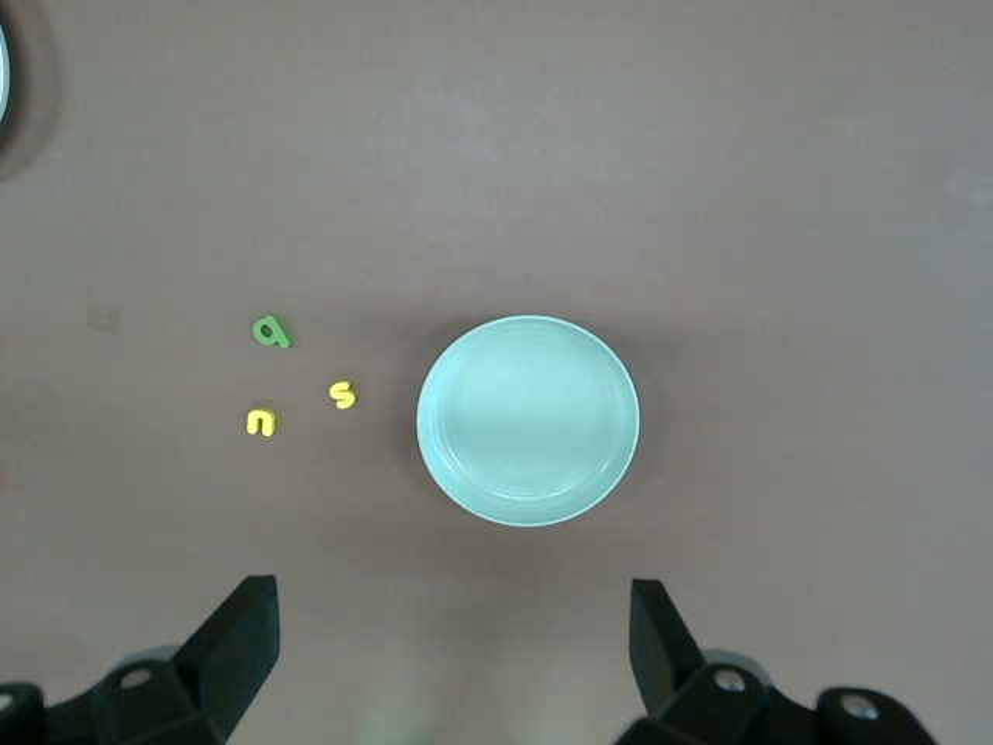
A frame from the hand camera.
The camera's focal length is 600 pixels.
For my lab report, what is the width of the green plate? I need it in millimeters. Return JSON. Answer: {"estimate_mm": 200}
